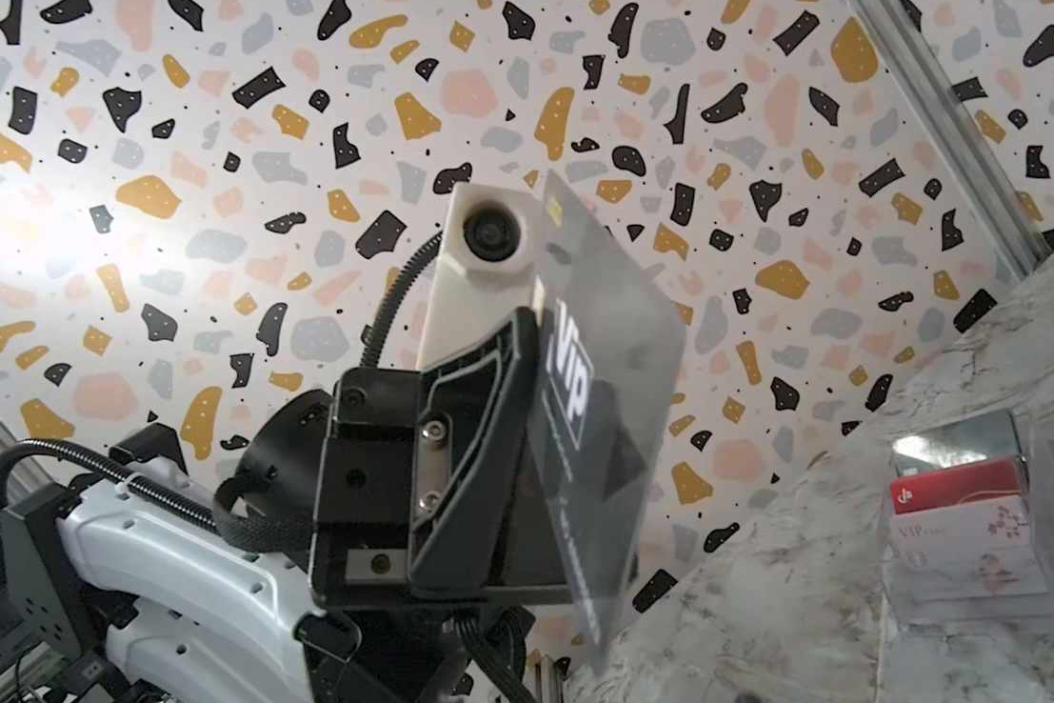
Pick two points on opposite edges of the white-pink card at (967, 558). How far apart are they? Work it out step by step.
Actual size ≈ 5.6 cm
Opposite edges: (960, 504), (973, 596)
Apparent size = sqrt((973 - 960)^2 + (596 - 504)^2) = 93 px
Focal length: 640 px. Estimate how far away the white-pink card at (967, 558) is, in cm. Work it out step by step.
Depth = focal length * actual size / apparent size = 640 * 5.6 / 93 = 38.5 cm
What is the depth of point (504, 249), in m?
0.24
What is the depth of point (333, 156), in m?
0.71
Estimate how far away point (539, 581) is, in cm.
18.0
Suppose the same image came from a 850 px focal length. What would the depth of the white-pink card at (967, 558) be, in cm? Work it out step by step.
Depth = focal length * actual size / apparent size = 850 * 5.6 / 93 = 51.2 cm
